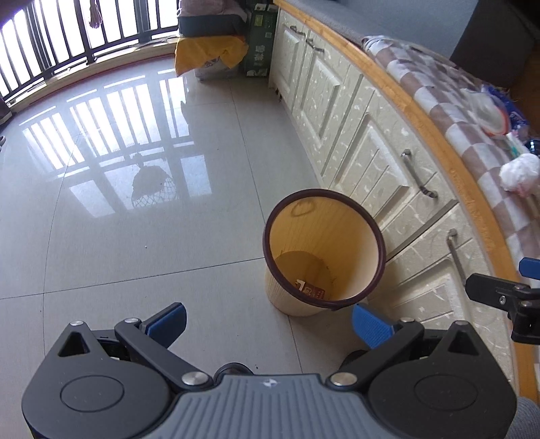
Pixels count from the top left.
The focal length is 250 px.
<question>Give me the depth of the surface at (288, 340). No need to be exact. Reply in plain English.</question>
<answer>Seen from the camera, the surface at (288, 340) lies at a depth of 63 centimeters.</answer>
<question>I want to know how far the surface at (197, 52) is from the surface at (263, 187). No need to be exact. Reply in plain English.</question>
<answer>The direct distance between the surface at (197, 52) and the surface at (263, 187) works out to 77 centimeters.</answer>
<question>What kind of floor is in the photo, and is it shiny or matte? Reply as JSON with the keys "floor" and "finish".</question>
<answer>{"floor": "tiled", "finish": "shiny"}</answer>
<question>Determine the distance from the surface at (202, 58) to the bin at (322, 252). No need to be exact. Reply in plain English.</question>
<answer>The actual distance between the surface at (202, 58) and the bin at (322, 252) is close to 102 centimeters.</answer>
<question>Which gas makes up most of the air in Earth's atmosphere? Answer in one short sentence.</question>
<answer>Nitrogen makes up most of Earth's atmosphere.</answer>
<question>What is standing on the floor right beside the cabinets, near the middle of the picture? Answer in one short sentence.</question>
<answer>It is a round, open bin with a dark rim.</answer>
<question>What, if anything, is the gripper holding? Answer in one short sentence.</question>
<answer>The gripper isn't holding anything.</answer>
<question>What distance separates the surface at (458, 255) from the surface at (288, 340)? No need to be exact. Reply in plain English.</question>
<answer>Measured point to point, the surface at (458, 255) and the surface at (288, 340) are 46 centimeters apart.</answer>
